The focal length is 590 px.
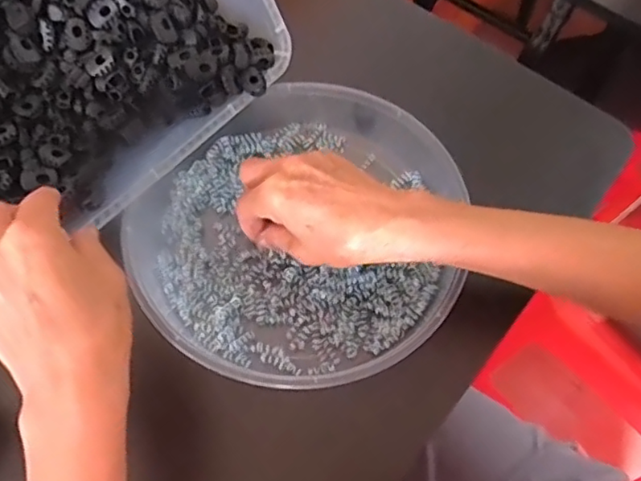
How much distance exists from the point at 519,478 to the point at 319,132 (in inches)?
13.67

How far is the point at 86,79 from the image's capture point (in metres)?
0.433

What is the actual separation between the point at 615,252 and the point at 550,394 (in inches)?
33.66

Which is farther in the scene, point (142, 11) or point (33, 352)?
point (142, 11)

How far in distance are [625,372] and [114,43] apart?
65.2cm

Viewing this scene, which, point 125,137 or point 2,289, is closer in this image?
point 2,289

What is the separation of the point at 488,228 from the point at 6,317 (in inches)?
10.29

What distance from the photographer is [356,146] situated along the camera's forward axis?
48.6cm

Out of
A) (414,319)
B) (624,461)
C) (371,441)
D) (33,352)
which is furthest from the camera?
(624,461)

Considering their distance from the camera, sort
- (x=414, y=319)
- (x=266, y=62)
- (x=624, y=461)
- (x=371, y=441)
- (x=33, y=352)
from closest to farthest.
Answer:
(x=33, y=352) < (x=414, y=319) < (x=266, y=62) < (x=371, y=441) < (x=624, y=461)

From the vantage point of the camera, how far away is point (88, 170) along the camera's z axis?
41.6 centimetres

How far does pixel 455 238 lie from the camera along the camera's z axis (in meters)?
0.348

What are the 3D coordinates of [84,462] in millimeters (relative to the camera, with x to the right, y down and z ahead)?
(-105, 99, 272)

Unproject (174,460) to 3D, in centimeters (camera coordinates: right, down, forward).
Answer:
(-11.4, 17.3, 47.4)

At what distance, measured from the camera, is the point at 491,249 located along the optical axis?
34.8cm

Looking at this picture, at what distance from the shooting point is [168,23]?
43.0 centimetres

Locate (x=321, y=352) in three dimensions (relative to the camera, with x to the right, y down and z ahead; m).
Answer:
(0.001, 0.075, 0.399)

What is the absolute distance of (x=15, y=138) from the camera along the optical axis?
40.4 centimetres

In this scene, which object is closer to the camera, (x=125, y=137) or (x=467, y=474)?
(x=125, y=137)

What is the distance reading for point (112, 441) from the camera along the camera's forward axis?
11.19 inches

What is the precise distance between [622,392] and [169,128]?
60.1cm

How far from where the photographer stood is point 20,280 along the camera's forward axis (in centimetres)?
29.1

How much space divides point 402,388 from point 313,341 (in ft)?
0.478
